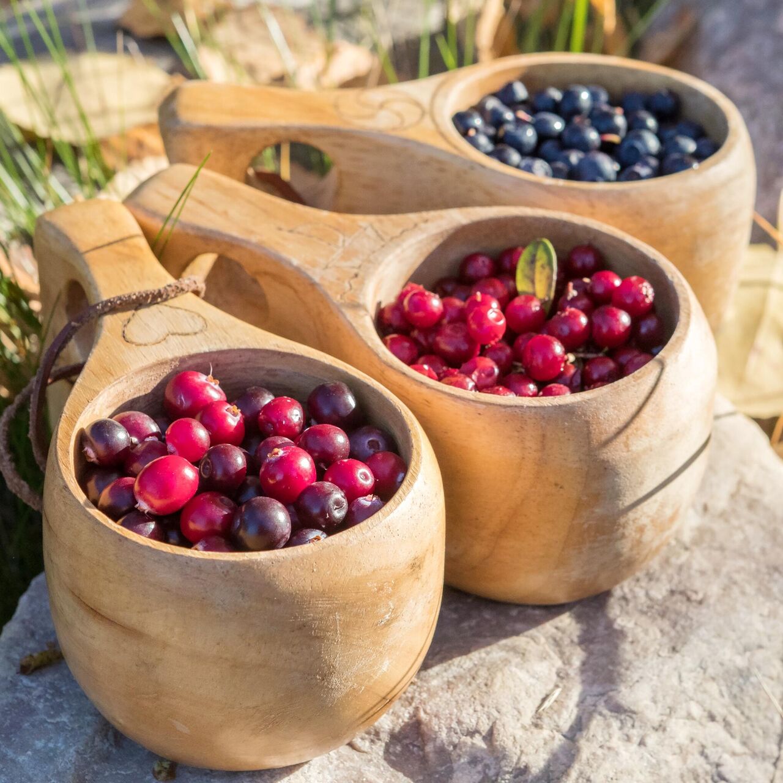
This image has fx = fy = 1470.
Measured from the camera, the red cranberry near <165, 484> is 0.298 m away.
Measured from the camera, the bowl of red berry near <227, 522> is 0.299 m away.
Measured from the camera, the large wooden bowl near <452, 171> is 0.426 m away.
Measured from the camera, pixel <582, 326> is 0.365 m away.
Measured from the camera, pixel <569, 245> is 0.394 m away.
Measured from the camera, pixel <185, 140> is 0.433 m away.
